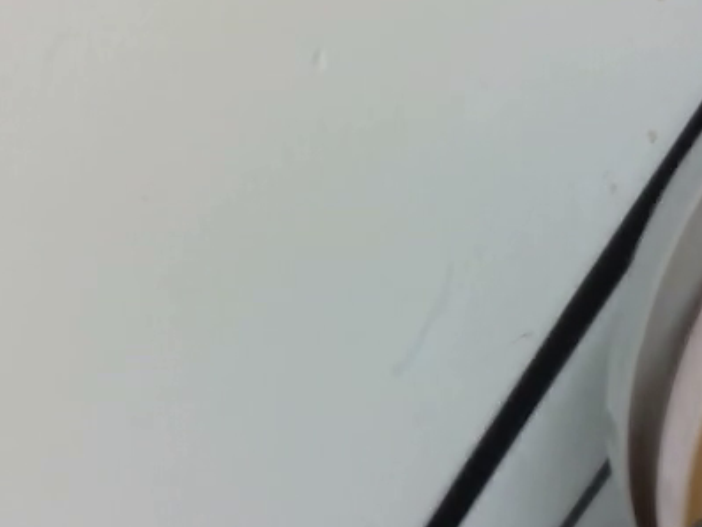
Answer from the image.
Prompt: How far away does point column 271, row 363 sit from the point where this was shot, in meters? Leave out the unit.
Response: 0.334

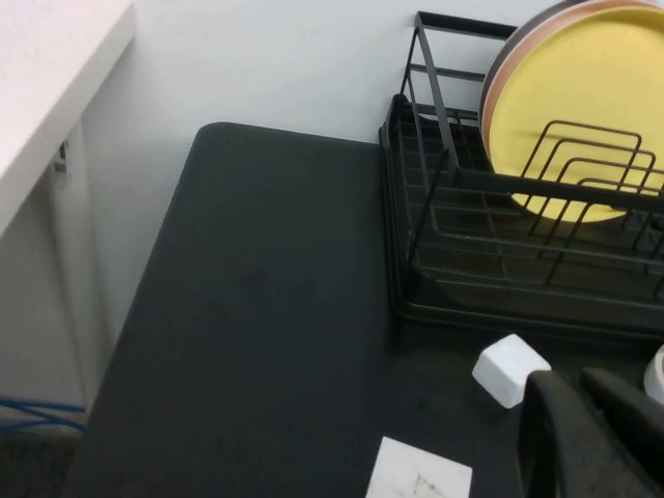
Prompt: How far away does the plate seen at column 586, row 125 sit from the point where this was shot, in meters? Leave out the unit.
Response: 0.576

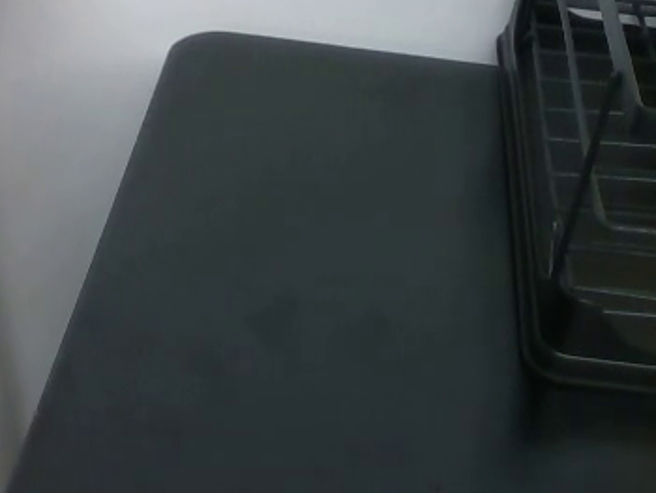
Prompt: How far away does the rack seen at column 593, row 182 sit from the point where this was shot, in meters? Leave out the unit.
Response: 0.461

